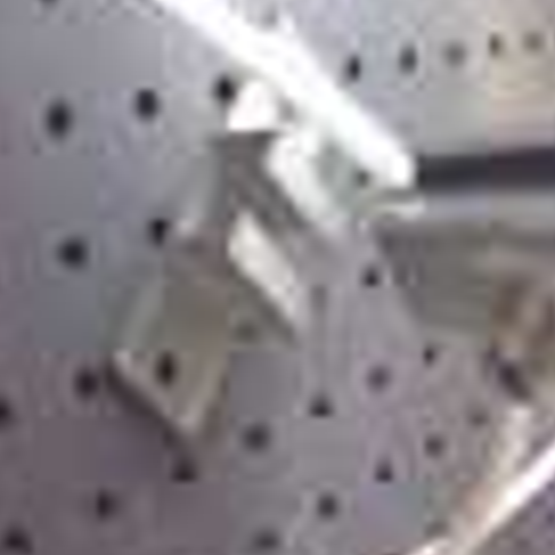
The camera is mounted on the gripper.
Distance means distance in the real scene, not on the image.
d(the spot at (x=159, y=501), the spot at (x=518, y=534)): 6.7 inches.
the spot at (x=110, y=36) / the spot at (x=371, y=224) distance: 3.9 inches.
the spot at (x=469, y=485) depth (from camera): 12.2 inches.
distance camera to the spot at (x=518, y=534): 13.1 inches.
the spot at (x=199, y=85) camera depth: 8.9 inches.
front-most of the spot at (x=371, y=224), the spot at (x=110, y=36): The spot at (x=110, y=36).
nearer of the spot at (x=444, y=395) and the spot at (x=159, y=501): The spot at (x=159, y=501).
